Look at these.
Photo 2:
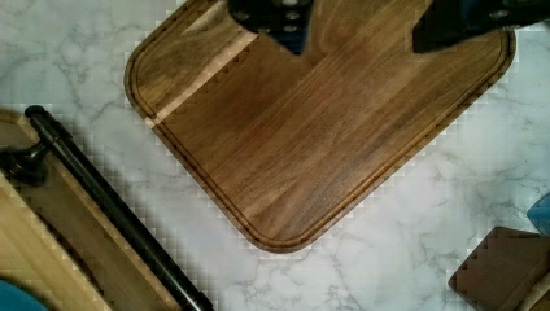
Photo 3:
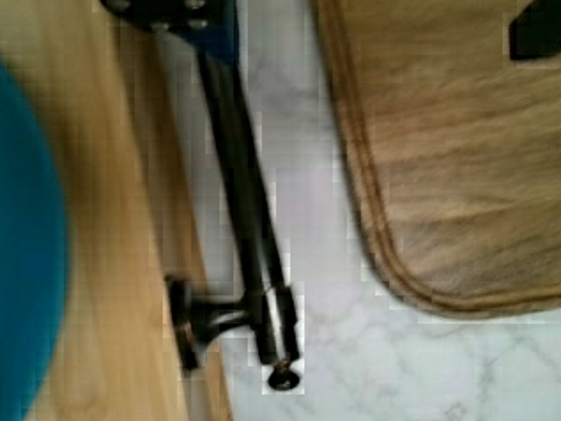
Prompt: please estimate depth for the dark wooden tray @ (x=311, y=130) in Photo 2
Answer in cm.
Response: 45.8

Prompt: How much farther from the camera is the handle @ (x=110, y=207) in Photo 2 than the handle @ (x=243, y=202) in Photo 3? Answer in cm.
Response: 12.3

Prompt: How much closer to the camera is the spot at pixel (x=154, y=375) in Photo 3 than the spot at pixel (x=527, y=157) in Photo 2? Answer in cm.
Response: 23.8

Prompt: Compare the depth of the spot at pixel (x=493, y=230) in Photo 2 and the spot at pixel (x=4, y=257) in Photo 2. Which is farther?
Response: spot at pixel (x=493, y=230) in Photo 2

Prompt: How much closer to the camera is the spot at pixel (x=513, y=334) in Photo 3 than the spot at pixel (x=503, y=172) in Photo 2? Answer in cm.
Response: 11.0

